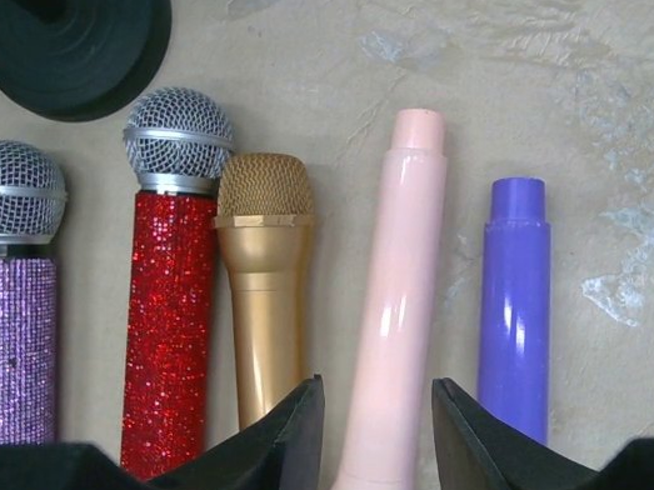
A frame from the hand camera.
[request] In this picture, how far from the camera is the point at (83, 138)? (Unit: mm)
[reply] Maybe 317 mm.
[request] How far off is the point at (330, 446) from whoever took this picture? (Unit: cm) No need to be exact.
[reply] Around 28 cm.
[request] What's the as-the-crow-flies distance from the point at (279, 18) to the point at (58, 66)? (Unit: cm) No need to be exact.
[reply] Best guess: 12 cm.
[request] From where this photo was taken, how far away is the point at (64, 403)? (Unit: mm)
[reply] I'd say 315 mm.
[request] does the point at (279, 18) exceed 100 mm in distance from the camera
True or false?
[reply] True
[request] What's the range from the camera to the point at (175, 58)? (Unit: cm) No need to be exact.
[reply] The point at (175, 58) sits about 31 cm away.
